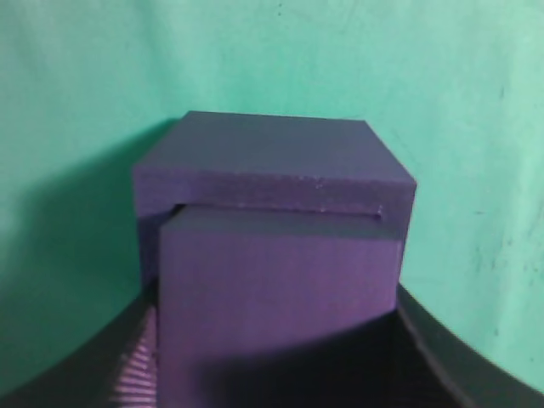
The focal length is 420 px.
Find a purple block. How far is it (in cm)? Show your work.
Position in the image: (256, 282)
Edge pixels: (159, 305), (388, 312)
Span in pixels = sqrt((388 - 159)**2 + (312 - 305)**2) = 229 px
Physical span ~ 5.3 cm
Distance from the camera = focal length * physical span / span in pixels = 420 * 5.3 / 229 = 9.7 cm
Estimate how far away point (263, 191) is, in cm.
10.9
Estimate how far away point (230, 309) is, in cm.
9.2
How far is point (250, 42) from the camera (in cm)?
20.1
